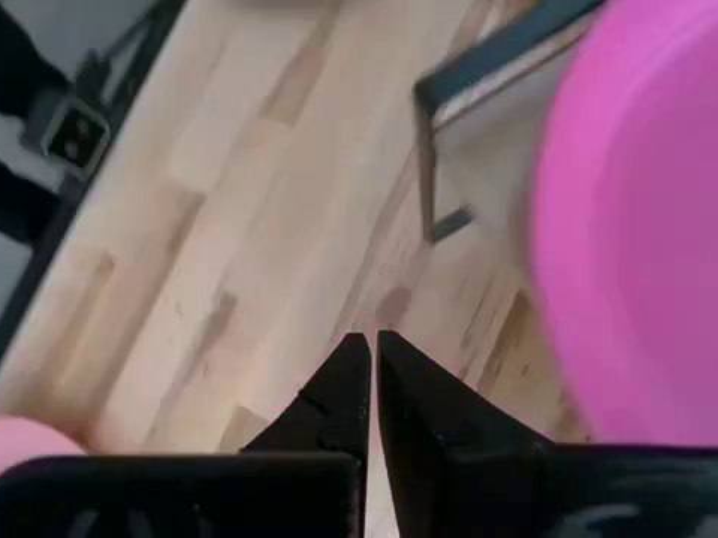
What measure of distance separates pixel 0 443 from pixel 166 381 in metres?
0.11

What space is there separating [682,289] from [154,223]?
32.1cm

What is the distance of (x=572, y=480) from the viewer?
36 millimetres

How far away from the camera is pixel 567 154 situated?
13.5cm

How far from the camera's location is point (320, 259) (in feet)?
1.08

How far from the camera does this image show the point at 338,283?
323 millimetres

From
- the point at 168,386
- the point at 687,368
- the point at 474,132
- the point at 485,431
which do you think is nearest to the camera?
the point at 485,431

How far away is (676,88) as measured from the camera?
144mm

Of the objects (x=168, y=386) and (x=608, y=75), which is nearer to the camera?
(x=608, y=75)

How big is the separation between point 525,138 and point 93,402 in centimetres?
32.0

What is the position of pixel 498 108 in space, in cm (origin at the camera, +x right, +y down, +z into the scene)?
(4.8, -5.6, 17.3)

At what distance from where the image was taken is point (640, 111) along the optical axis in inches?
5.65

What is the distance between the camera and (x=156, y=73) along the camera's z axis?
1.219 ft

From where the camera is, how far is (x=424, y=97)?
0.14 meters

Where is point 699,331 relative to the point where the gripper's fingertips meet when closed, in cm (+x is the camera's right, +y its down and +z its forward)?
(9.0, -0.2, 2.9)

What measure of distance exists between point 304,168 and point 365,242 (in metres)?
0.07

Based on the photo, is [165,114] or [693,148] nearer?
[693,148]

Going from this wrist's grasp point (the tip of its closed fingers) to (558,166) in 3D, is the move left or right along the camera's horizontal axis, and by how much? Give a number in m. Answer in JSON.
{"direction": "right", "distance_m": 0.050}

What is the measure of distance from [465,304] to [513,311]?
0.03 m

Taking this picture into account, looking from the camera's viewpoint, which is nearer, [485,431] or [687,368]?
[485,431]

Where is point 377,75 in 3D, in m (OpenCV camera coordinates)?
(0.012, -0.137, 0.346)

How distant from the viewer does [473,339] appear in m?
0.30

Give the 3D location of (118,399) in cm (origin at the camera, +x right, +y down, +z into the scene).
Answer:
(-16.8, 9.1, 32.6)

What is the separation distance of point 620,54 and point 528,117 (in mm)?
37

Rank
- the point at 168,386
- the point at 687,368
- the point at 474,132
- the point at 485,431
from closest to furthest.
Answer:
the point at 485,431 < the point at 687,368 < the point at 474,132 < the point at 168,386

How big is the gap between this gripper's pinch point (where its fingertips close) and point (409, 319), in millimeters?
206

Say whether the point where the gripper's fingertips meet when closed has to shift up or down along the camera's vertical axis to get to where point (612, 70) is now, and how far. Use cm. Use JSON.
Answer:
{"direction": "up", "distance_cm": 7.3}
